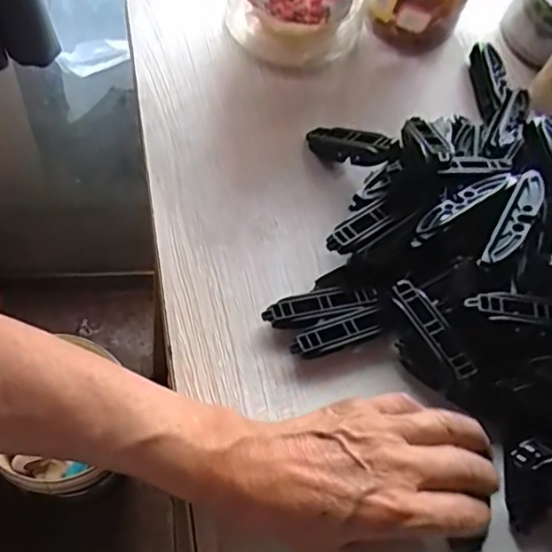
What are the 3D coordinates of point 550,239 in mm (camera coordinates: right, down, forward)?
(166, -14, 426)

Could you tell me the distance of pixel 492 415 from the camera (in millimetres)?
392

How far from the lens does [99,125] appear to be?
110.8 centimetres

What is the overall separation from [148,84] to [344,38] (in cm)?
17.6

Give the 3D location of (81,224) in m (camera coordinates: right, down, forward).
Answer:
(-0.446, -0.110, 1.267)

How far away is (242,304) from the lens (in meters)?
0.425

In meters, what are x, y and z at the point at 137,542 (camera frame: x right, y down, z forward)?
(-0.254, 0.493, 0.946)

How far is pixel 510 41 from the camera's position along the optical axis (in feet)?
2.007

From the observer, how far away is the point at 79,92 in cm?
102.3

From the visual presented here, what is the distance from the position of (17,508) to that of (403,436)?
0.864 meters

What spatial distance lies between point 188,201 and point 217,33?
0.633 ft

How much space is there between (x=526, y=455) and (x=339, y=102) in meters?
0.336

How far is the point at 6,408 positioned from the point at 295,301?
0.682 ft

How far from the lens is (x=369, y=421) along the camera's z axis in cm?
32.8

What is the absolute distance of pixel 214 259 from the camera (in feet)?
1.447

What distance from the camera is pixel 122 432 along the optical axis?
0.987 ft

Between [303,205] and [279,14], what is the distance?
0.542ft

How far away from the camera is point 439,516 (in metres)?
0.302
